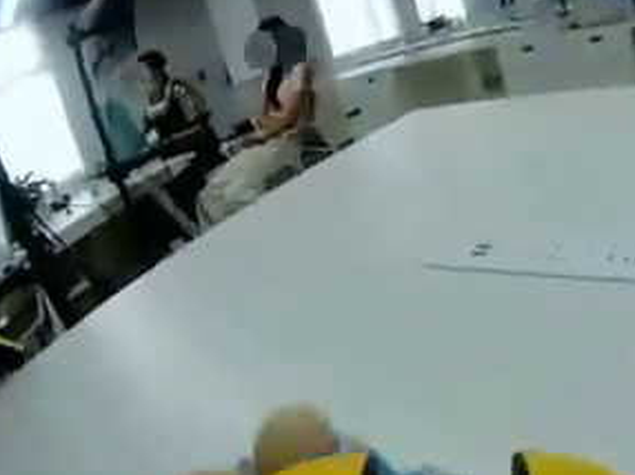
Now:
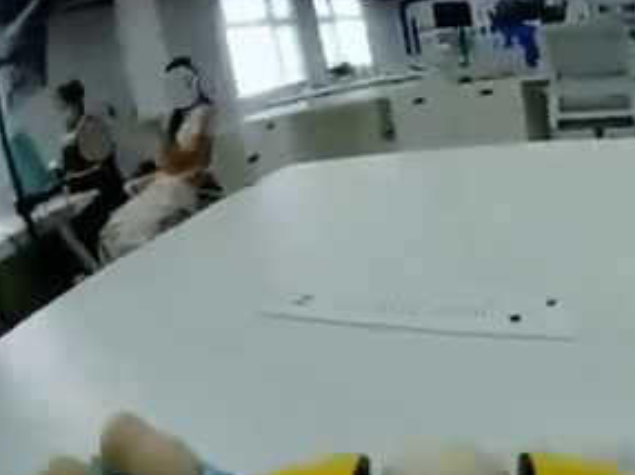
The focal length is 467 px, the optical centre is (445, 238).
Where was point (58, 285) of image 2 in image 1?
[157, 251]
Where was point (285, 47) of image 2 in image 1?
[377, 4]
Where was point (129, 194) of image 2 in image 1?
[226, 155]
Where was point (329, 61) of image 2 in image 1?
[423, 15]
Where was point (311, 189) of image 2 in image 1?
[446, 134]
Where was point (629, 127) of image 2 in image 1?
out of view
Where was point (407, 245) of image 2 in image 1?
[583, 187]
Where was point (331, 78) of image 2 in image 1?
[427, 32]
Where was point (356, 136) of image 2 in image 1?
[460, 86]
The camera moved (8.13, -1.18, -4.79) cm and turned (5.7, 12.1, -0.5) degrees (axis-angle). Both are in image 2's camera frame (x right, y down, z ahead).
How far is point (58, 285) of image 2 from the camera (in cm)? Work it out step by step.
In image 1: (157, 251)
Lens distortion: too large to triangulate
Depth by eye ≈ 157.1 cm
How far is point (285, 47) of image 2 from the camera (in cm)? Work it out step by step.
In image 1: (377, 4)
Lens distortion: too large to triangulate
Depth by eye ≈ 556.4 cm
